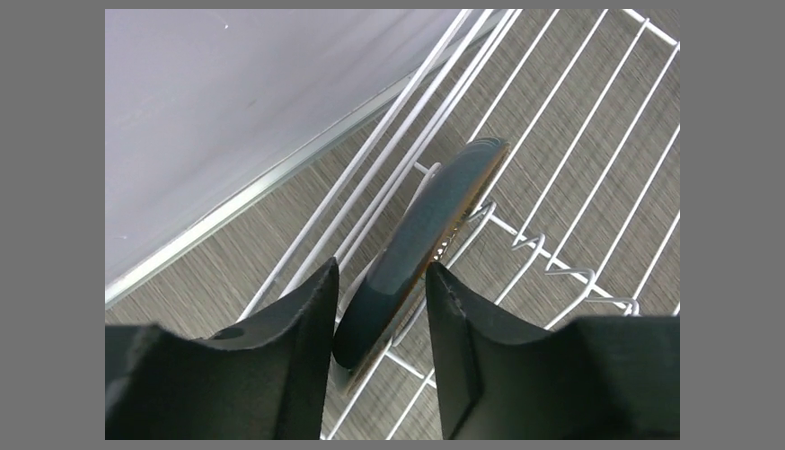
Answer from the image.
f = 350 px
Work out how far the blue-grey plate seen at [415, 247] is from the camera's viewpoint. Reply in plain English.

Close to 4.7 in.

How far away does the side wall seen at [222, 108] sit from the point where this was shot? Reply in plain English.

Estimated at 6.9 in.

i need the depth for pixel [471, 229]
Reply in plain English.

The depth is 9.8 in.

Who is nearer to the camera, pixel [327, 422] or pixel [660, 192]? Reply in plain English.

The nearer one is pixel [327, 422].

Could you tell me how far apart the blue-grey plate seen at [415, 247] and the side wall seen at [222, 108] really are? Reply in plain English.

Close to 5.0 in.

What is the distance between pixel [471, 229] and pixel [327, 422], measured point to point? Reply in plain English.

Just about 6.3 in.

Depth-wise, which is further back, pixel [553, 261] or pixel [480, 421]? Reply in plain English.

Probably pixel [553, 261].

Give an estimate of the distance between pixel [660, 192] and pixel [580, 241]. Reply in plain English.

Close to 3.0 in.

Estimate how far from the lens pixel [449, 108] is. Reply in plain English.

Its depth is about 10.1 in.

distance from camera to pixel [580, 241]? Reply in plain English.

Close to 10.1 in.

